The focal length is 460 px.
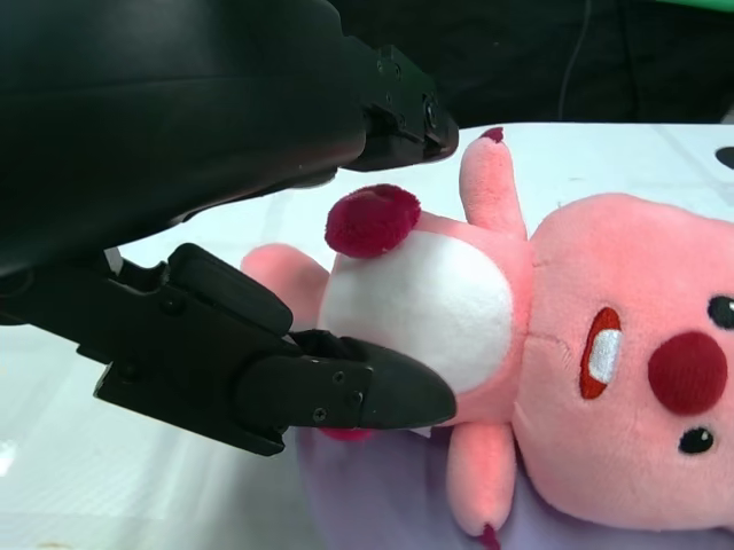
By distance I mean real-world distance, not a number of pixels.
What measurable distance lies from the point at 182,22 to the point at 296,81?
0.065ft

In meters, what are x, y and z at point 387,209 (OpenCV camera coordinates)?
(0.005, -0.025, 0.171)

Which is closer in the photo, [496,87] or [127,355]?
[127,355]

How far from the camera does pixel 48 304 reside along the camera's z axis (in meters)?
0.073

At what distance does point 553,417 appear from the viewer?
5.86 inches

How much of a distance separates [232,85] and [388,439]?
168 mm

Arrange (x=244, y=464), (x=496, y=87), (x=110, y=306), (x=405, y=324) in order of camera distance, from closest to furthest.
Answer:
(x=110, y=306)
(x=405, y=324)
(x=244, y=464)
(x=496, y=87)

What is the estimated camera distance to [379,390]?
0.115 meters

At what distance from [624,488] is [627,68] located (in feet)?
2.389

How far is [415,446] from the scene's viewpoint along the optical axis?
19.7cm

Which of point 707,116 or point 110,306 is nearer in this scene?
point 110,306

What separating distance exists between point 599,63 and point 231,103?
0.762 metres

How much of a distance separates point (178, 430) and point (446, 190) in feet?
0.875

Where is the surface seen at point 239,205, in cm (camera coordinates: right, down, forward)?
(-10.6, -5.5, 36.0)

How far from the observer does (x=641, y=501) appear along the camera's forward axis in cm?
13.6

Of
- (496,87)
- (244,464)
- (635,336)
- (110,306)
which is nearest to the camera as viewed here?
(110,306)

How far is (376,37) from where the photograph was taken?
63.8 cm

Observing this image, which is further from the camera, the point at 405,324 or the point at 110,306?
the point at 405,324

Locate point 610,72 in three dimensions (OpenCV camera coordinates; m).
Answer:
(0.359, -0.306, 0.681)

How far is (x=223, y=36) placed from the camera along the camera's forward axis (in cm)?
6.4

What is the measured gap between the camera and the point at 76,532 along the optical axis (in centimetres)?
18.3

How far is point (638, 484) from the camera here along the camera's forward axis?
0.135m
